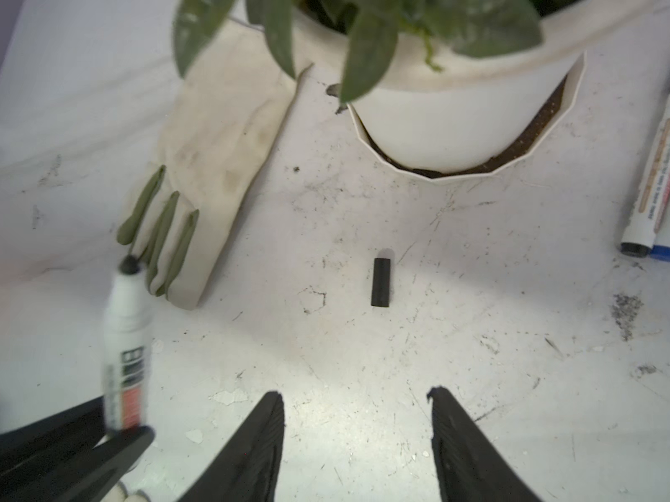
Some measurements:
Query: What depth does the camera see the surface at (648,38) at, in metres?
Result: 0.175
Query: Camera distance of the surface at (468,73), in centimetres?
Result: 7.7
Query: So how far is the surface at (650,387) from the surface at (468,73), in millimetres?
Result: 214
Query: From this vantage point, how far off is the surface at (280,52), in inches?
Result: 2.8
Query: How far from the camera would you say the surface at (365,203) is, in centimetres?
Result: 22.9
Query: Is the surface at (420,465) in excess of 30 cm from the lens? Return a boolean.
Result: false
